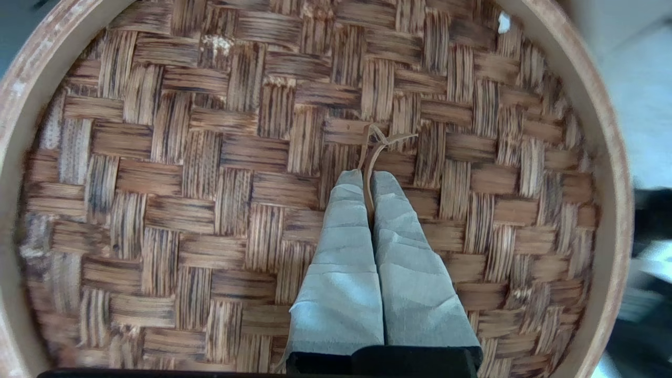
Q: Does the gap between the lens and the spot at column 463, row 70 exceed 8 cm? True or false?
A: True.
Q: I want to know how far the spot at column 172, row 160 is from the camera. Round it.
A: 15 cm.
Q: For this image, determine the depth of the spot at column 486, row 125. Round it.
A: 17 cm.
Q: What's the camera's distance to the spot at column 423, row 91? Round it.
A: 17 cm.
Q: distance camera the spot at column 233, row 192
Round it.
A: 16 cm.
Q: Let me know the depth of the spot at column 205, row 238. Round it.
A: 16 cm.
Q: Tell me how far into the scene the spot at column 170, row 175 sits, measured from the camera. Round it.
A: 15 cm.
